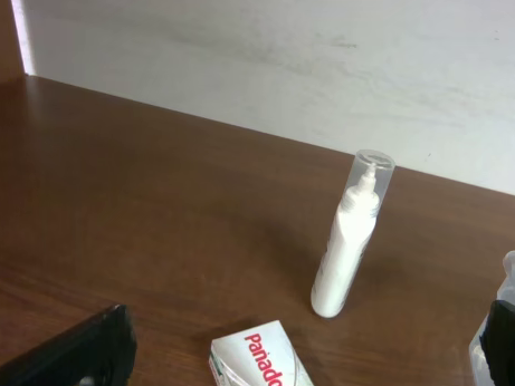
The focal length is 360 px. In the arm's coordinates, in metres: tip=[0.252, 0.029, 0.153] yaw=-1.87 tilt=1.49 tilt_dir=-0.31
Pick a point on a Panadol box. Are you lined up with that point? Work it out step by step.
Panadol box: at (261, 366)
Going straight down, the gripper lands: below the image
Offset right in the image ~ -0.002 m
Offset up in the image ~ 0.076 m
Image right, in the arm's axes = (cos(yaw), sin(yaw)) = (cos(-1.87), sin(-1.87)) = (-0.295, -0.956)
Image up, in the arm's axes = (-sin(yaw), cos(yaw)) = (0.956, -0.295)
Move = offset right * image right + offset up * image up = -0.002 * (-0.295, -0.956) + 0.076 * (0.956, -0.295) = (0.073, -0.021) m
Goal = tip + move = (0.252, 0.029) + (0.073, -0.021) = (0.325, 0.008) m
Length of the move = sqrt(0.073**2 + (-0.021)**2) = 0.076 m
Lined up (within 0.02 m)? 0.076 >= 0.02, so no
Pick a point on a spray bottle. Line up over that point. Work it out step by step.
Spray bottle: at (344, 243)
Going straight down, the gripper lands: below the image
Offset right in the image ~ 0.042 m
Offset up in the image ~ 0.148 m
Image right, in the arm's axes = (cos(yaw), sin(yaw)) = (cos(-1.87), sin(-1.87)) = (-0.295, -0.956)
Image up, in the arm's axes = (-sin(yaw), cos(yaw)) = (0.956, -0.295)
Move = offset right * image right + offset up * image up = 0.042 * (-0.295, -0.956) + 0.148 * (0.956, -0.295) = (0.129, -0.084) m
Goal = tip + move = (0.252, 0.029) + (0.129, -0.084) = (0.381, -0.055) m
Length of the move = sqrt(0.129**2 + (-0.084)**2) = 0.154 m
Lined up before the move (within 0.02 m)? 0.154 >= 0.02, so no
